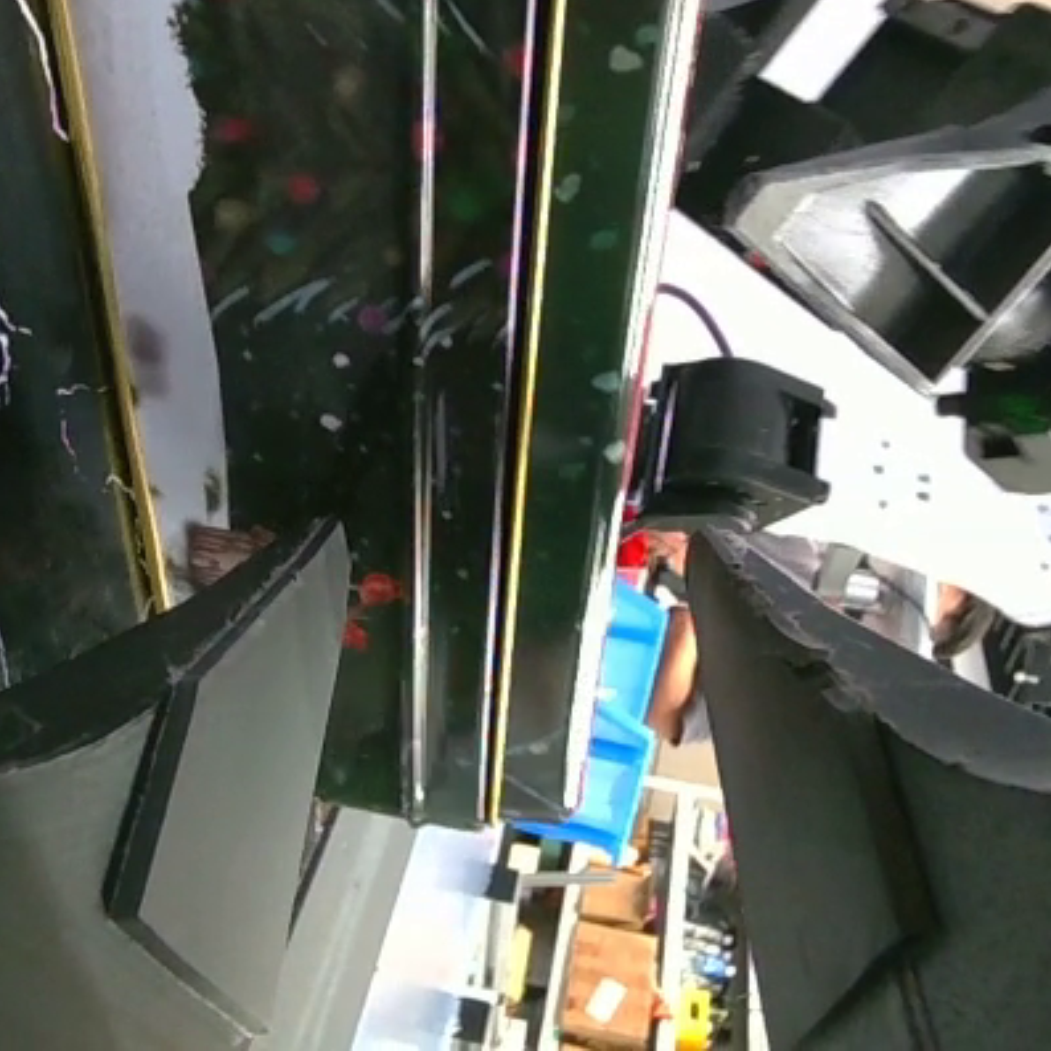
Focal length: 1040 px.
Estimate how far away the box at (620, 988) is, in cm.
339.5
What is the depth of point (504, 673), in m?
0.159
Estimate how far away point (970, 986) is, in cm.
6.4
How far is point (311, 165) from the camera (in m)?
0.127
